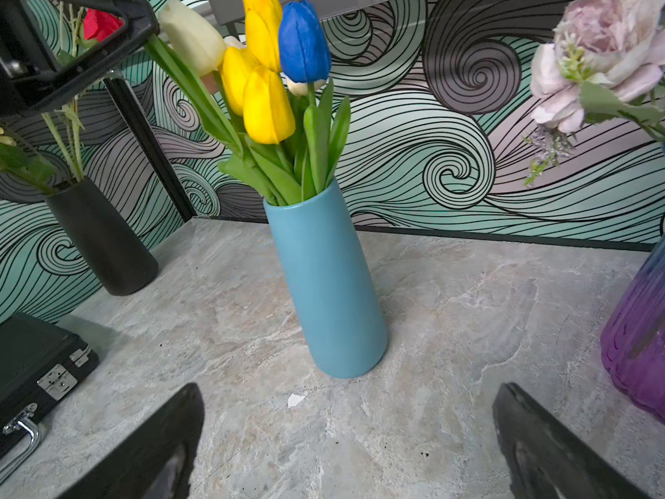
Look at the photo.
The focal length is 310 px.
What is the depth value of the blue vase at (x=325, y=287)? Around 29.0 centimeters.
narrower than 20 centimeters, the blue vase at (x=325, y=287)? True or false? True.
